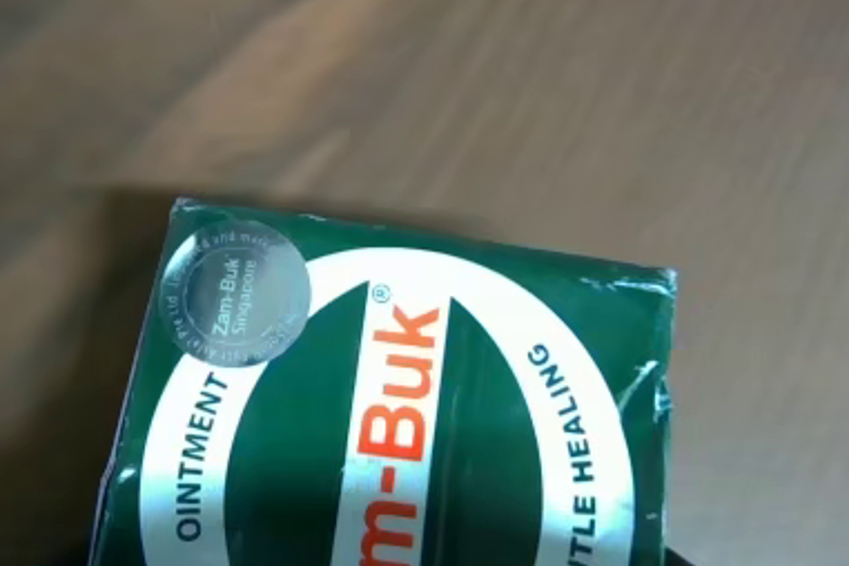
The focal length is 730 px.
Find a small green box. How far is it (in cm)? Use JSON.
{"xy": [377, 533], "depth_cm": 7.7}
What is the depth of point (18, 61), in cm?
11.4
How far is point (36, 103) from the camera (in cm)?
11.3
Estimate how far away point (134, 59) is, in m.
0.119
